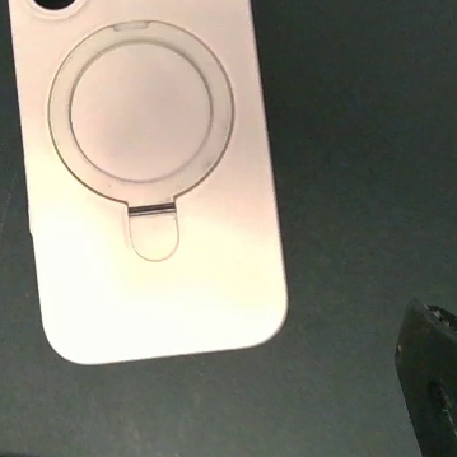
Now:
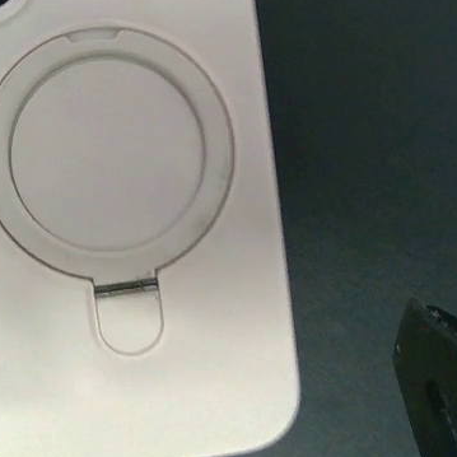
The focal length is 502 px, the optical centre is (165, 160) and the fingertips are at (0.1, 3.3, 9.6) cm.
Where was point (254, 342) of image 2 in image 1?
[250, 256]
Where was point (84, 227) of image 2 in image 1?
[122, 163]
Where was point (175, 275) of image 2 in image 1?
[188, 201]
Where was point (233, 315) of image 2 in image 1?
[233, 234]
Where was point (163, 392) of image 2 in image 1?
[179, 293]
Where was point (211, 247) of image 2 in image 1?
[216, 182]
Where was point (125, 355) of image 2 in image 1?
[150, 261]
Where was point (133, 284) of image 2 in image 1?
[156, 207]
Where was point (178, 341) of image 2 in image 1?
[190, 252]
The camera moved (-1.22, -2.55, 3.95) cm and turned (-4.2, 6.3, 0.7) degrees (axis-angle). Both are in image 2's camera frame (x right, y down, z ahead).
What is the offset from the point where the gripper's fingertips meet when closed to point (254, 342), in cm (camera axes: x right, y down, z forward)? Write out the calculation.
Match in image 1: (250, 256)
Lens distortion: small
Corrected for the turn = (250, 256) rotated by (4.2, -6.3, -0.7) degrees = (194, 217)
Parallax in y = 217 - 342 = -125 px
Pixels from centre = 217 - 160 = 57 px
Depth = (focal length × move down - pixels from centre × move ahead) / parallax = (502 × (-2.55) - 57 × 3.95) / (-125) = (-1280.1 - 225.15) / (-125) = -1505.25 / (-125) = 12.0 cm
Right of the camera = (x - centre x) × depth / focal length = (254 - 165) × 12.0 / 502 = 2.1 cm
Down from the camera = (y - centre y) × depth / focal length = (342 - 160) × 12.0 / 502 = 4.4 cm
From the fingertips = (right, down, depth) - fingertips = (2.1, 4.4, 12.0) - (0.1, 3.3, 9.6) = (2.0, 1.1, 2.4) cm
Between the fingers? no
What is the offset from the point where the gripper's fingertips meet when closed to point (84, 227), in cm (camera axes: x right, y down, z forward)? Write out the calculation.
Match in image 1: (122, 163)
Lens distortion: small
Corrected for the turn = (122, 163) rotated by (4.2, -6.3, -0.7) degrees = (65, 127)
Parallax in y = 127 - 227 = -100 px
Pixels from centre = 127 - 160 = -33 px
Depth = (focal length × move down - pixels from centre × move ahead) / parallax = (502 × (-2.55) - (-33) × 3.95) / (-100) = (-1280.1 - (-130.35)) / (-100) = -1149.75 / (-100) = 11.5 cm
Right of the camera = (x - centre x) × depth / focal length = (84 - 165) × 11.5 / 502 = -1.9 cm
Down from the camera = (y - centre y) × depth / focal length = (227 - 160) × 11.5 / 502 = 1.5 cm
From the fingertips = (right, down, depth) - fingertips = (-1.9, 1.5, 11.5) - (0.1, 3.3, 9.6) = (-2.0, -1.8, 1.9) cm
Between the fingers? no
